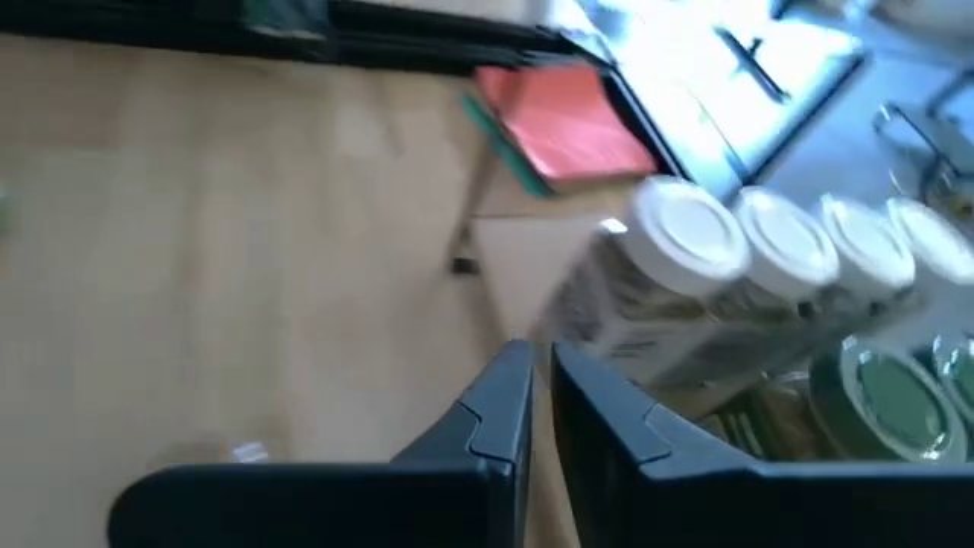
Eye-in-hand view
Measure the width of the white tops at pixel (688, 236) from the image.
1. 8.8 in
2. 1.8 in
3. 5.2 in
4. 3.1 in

2

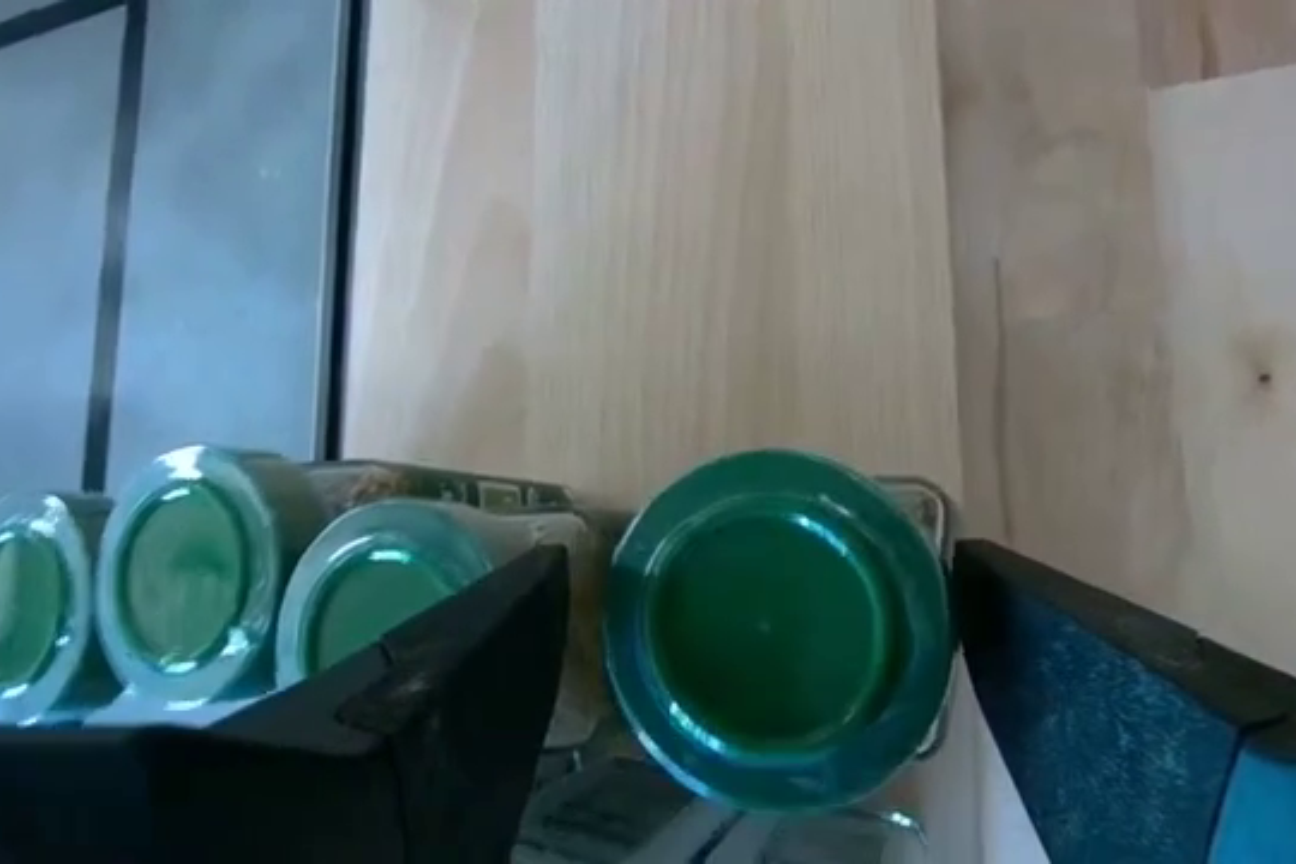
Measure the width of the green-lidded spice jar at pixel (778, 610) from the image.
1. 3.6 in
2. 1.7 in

2

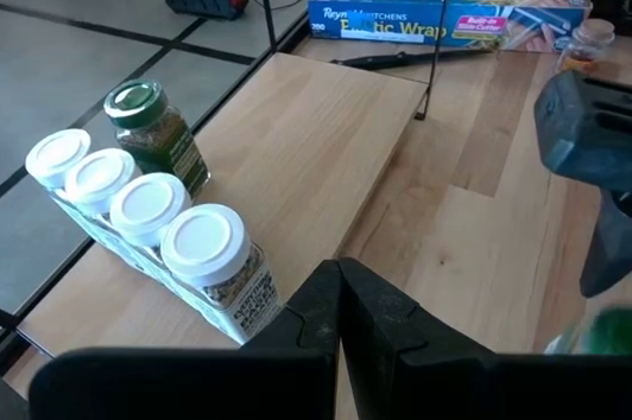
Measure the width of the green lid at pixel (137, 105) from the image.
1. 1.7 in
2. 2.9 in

1

